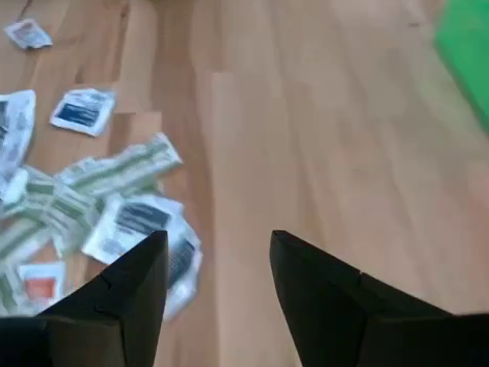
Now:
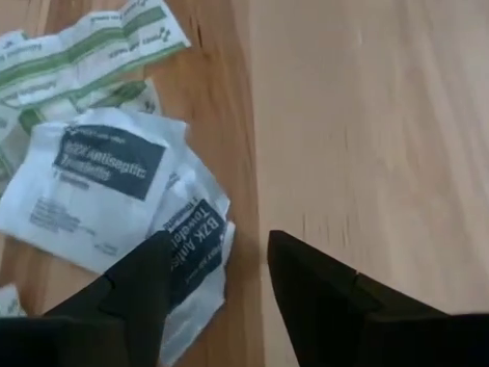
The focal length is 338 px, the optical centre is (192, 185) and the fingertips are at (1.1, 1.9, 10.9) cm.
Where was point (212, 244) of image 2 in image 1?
[191, 262]
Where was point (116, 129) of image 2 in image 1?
[146, 205]
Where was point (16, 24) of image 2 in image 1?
[90, 153]
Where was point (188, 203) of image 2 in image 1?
[180, 242]
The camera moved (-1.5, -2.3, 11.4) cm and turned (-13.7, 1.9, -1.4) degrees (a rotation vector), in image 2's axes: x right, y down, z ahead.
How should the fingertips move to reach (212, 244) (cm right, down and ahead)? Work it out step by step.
Same point in image 1: (191, 262)
Lens distortion: small
Corrected for the turn = (191, 262) rotated by (13.7, -1.9, 1.4) degrees = (179, 180)
Parallax in y = 180 - 244 = -64 px
Pixels from centre = 180 - 185 = -5 px
Depth = (focal length × move down - pixels from centre × move ahead) / parallax = (338 × (-2.3) - (-5) × 11.4) / (-64) = (-777.4 - (-57)) / (-64) = -720.4 / (-64) = 11.3 cm
Right of the camera = (x - centre x) × depth / focal length = (212 - 192) × 11.3 / 338 = 0.7 cm
Down from the camera = (y - centre y) × depth / focal length = (244 - 185) × 11.3 / 338 = 2.0 cm
From the fingertips = (right, down, depth) - fingertips = (0.7, 2.0, 11.3) - (1.1, 1.9, 10.9) = (-0.4, 0.1, 0.4) cm
Is that point where the fingertips would close? yes
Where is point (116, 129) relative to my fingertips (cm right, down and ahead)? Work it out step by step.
Same point in image 1: (146, 205)
Lens distortion: small, but the shift is too small to rely on once the turn is undone
Estimated depth ≈ 12.2 cm
Right of the camera = (x - centre x) × depth / focal length = (116 - 192) × 12.2 / 338 = -2.7 cm
Down from the camera = (y - centre y) × depth / focal length = (129 - 185) × 12.2 / 338 = -2.0 cm
From the fingertips = (right, down, depth) - fingertips = (-2.7, -2.0, 12.2) - (1.1, 1.9, 10.9) = (-3.8, -3.9, 1.3) cm
Is that point where the fingertips would close? no
